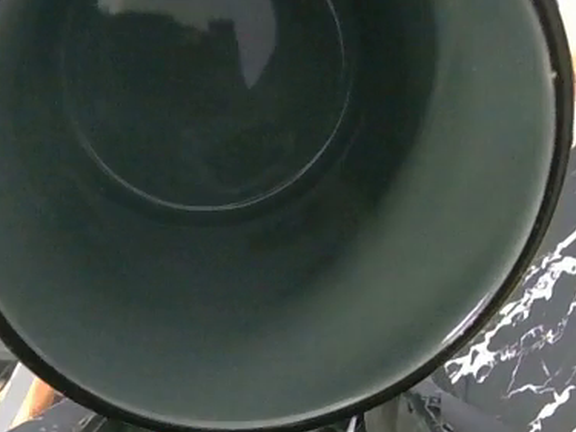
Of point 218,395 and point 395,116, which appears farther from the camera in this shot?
point 395,116

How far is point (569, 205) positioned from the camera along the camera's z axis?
0.571 m

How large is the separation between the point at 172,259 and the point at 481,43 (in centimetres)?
7.6

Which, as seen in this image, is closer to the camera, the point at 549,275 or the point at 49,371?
the point at 49,371

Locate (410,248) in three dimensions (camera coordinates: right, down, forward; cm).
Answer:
(2.4, 0.6, 11.7)

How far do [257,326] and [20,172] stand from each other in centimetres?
5.3

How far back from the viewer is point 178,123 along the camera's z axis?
0.460ft

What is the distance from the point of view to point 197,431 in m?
0.098

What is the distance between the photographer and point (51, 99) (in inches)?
4.83

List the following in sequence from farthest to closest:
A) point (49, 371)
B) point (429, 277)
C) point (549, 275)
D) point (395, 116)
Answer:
point (549, 275) > point (395, 116) > point (429, 277) > point (49, 371)

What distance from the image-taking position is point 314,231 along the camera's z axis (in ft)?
0.453

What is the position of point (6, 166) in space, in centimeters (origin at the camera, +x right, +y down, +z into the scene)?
(-4.6, -0.8, 9.7)

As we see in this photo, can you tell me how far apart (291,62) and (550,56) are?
0.222ft

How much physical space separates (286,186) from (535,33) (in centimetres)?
7.5

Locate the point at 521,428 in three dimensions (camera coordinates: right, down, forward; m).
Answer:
(0.189, 0.171, 0.475)

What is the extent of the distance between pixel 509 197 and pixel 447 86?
0.088ft

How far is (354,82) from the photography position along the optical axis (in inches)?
5.62

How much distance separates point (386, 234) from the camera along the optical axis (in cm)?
12.4

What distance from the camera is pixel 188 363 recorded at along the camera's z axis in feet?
0.358

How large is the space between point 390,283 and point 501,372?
0.458 m

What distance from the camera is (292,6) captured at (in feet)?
0.450

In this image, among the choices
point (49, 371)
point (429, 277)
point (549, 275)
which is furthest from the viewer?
point (549, 275)

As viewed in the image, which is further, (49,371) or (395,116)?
(395,116)
